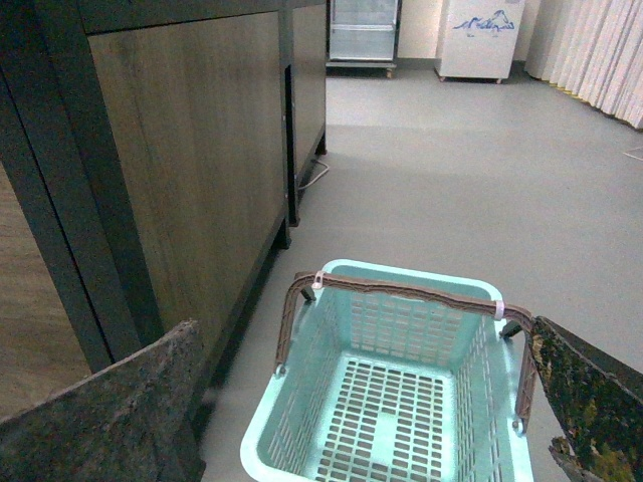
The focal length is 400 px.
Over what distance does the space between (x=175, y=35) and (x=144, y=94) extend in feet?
0.323

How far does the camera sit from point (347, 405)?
66.5 centimetres

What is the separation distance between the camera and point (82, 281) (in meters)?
0.359

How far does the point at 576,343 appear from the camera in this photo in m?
0.085

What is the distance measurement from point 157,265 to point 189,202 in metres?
0.103

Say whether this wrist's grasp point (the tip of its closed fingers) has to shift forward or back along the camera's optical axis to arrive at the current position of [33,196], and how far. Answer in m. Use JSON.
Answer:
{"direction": "forward", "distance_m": 0.216}

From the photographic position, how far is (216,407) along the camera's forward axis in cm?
62.3

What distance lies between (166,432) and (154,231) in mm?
353

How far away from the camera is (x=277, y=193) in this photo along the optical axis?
3.088ft

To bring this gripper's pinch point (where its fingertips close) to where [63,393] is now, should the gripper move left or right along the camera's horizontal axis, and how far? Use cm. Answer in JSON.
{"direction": "left", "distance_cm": 5.0}

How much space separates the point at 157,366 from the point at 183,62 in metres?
0.452

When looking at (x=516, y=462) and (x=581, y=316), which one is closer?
(x=516, y=462)

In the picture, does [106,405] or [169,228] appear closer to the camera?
[106,405]

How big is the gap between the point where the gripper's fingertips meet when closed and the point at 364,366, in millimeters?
660

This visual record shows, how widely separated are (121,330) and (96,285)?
5.2cm

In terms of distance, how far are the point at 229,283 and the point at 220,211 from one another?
134mm

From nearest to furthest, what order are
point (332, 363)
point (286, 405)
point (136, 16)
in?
point (136, 16) → point (286, 405) → point (332, 363)

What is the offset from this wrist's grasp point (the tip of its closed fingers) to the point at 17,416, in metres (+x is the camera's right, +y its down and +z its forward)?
(-0.055, 0.004, -0.042)

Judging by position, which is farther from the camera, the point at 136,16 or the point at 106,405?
the point at 136,16

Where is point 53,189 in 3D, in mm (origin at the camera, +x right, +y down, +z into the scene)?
(-209, -44, 311)

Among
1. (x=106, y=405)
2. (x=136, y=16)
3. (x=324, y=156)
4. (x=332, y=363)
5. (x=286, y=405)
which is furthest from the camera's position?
(x=324, y=156)

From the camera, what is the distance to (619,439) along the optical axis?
71 millimetres

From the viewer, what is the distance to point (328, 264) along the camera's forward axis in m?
0.640

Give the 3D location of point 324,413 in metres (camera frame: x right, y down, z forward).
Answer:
(0.005, 0.272, 0.647)

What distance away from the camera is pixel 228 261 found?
0.652m

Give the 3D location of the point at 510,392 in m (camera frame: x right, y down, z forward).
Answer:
(0.211, 0.163, 0.442)

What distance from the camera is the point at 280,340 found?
18.92 inches
